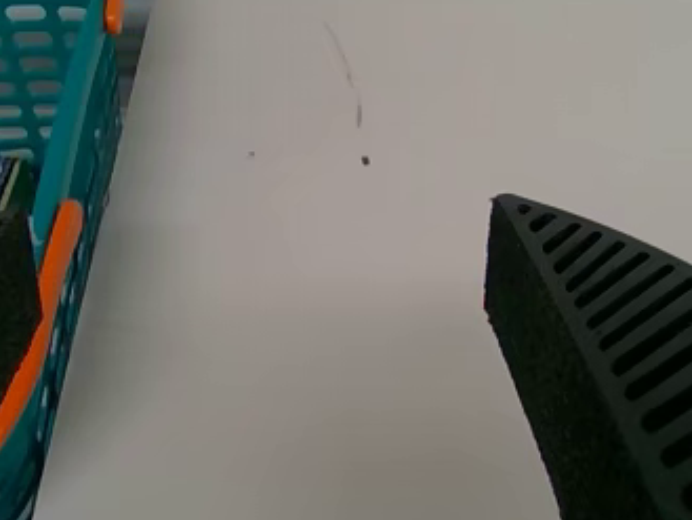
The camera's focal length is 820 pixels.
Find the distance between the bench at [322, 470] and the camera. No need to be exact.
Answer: 31 cm
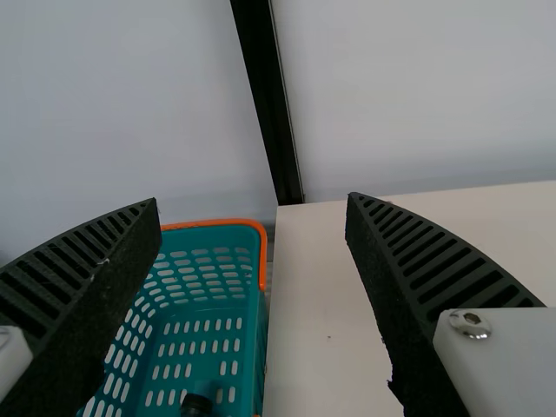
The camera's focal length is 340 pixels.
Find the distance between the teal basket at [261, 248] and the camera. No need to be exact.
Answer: 41 cm
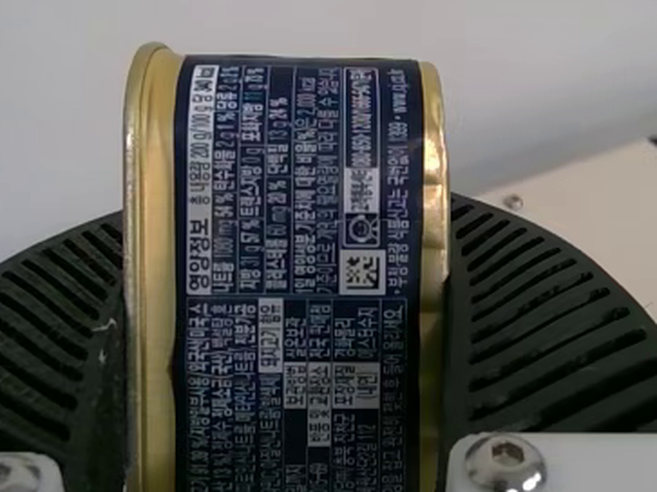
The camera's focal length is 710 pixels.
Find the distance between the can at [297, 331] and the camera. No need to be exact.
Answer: 10 cm
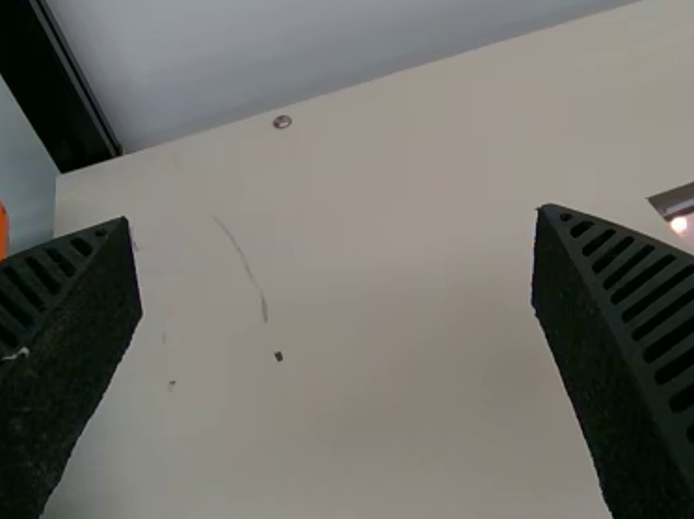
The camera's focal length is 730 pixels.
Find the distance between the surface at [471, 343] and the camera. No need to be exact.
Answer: 38 cm
